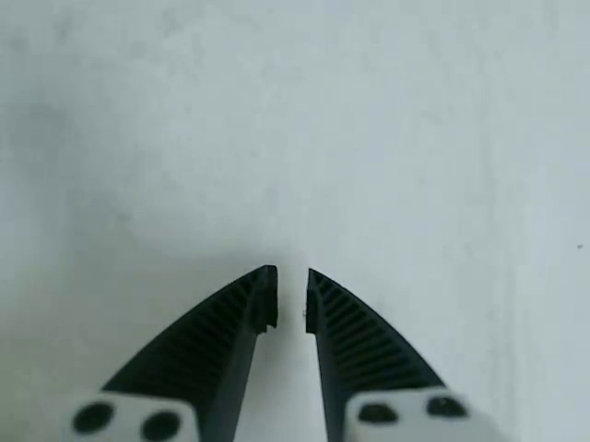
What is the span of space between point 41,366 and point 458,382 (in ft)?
0.468

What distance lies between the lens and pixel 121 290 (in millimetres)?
142

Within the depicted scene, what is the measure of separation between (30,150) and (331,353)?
0.402ft

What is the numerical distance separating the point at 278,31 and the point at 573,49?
10.5 cm

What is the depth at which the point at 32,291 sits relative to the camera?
14.1cm

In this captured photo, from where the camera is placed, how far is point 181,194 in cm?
14.5

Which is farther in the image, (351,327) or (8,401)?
(8,401)

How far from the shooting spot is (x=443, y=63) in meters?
0.148

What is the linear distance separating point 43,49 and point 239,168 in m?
0.080

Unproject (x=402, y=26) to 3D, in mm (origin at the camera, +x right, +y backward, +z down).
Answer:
(35, -146, -68)

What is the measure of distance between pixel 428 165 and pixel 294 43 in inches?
2.52

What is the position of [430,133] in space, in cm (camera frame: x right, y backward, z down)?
(4.5, -14.6, -3.1)

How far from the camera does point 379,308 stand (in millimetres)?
146

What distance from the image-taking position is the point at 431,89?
147mm

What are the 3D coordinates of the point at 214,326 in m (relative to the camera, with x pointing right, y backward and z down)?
(-0.022, -0.105, 0.026)

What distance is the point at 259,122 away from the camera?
0.146 meters

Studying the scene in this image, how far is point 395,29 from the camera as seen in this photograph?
0.146 m

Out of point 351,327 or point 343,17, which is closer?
point 351,327

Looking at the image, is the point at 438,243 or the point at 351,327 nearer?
the point at 351,327

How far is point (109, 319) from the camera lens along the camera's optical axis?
0.465ft

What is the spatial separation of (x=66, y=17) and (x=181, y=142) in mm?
58
